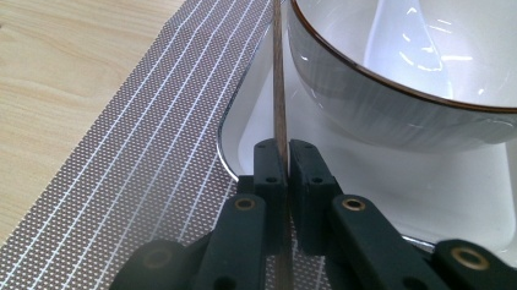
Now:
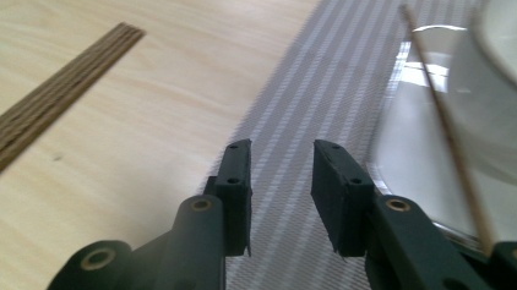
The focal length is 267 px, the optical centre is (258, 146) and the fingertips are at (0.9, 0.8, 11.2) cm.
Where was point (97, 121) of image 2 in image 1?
out of view
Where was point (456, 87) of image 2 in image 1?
[298, 55]
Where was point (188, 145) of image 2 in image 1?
[35, 145]
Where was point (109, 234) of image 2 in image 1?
out of view
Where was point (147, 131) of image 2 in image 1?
out of view
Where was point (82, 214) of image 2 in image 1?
out of view
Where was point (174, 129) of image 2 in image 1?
[22, 129]
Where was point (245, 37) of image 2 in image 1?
[116, 20]
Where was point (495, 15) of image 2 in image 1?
out of view
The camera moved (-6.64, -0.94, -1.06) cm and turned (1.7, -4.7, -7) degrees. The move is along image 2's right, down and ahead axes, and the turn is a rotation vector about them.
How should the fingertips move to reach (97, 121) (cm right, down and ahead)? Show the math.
Match in image 1: out of view, so can't triangulate
Depth by eye: about 17.8 cm
Right of the camera: about -10.9 cm
Down from the camera: about -1.7 cm
From the fingertips = (right, down, depth) - fingertips = (-10.9, -1.7, 17.8) - (0.9, 0.8, 11.2) = (-11.8, -2.5, 6.6) cm
Between the fingers? no
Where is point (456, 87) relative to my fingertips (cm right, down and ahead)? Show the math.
Match in image 1: (298, 55)
Lens distortion: small
Without the rotation = (298, 55) rotated by (-1.7, 4.7, 7) degrees = (331, 69)
Parallax in x = 331 - 456 = -125 px
Pixels from centre = 331 - 258 = 73 px
Depth = (focal length * move right - pixels from centre * move ahead) / parallax = (267 * (-6.64) - 73 * (-1.06)) / (-125) = (-1772.88 - (-77.38)) / (-125) = -1695.5 / (-125) = 13.6 cm
Right of the camera = (x - centre x) * depth / focal length = (456 - 258) * 13.6 / 267 = 10.1 cm
Down from the camera = (y - centre y) * depth / focal length = (87 - 146) * 13.6 / 267 = -3.0 cm
From the fingertips = (right, down, depth) - fingertips = (10.1, -3.0, 13.6) - (0.9, 0.8, 11.2) = (9.2, -3.8, 2.4) cm
Between the fingers? no
